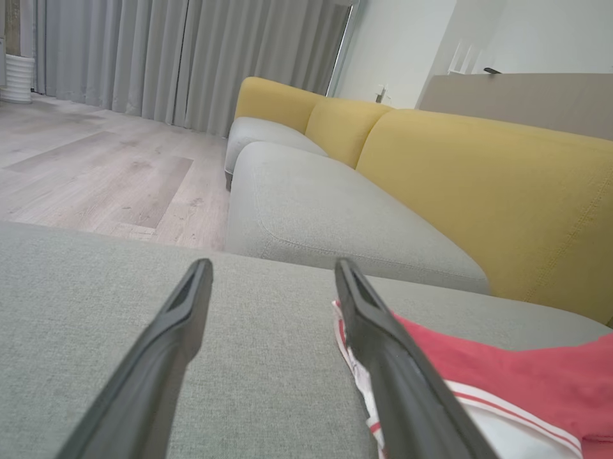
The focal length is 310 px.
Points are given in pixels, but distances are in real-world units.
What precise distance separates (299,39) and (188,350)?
12.062 ft

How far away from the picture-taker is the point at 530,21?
1.475 meters

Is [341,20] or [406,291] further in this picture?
[341,20]

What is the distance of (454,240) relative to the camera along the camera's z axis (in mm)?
908

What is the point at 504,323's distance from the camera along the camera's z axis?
16.61 inches

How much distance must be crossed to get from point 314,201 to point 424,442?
0.694 m

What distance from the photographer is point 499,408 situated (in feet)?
0.747

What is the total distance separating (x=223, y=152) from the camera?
2667mm

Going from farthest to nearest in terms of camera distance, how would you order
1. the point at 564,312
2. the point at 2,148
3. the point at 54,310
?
the point at 2,148, the point at 564,312, the point at 54,310

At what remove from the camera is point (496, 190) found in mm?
831

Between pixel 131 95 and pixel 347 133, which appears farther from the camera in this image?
pixel 131 95

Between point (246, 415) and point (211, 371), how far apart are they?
3.9cm

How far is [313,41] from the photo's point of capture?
3.231m

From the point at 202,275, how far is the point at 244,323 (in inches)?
7.26

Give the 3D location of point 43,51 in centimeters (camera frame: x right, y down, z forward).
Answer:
(-250.1, -171.8, 268.2)

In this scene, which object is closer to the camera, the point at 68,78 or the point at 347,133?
the point at 347,133

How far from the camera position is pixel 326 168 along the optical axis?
1.191 m

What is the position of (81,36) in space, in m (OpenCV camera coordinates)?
(-2.120, -1.847, 2.723)

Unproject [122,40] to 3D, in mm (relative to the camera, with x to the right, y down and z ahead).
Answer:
(-1757, -1823, 2822)

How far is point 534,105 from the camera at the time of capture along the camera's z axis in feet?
3.803

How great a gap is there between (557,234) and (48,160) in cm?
195.9

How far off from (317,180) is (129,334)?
0.785m

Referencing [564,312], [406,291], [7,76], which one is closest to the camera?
[406,291]
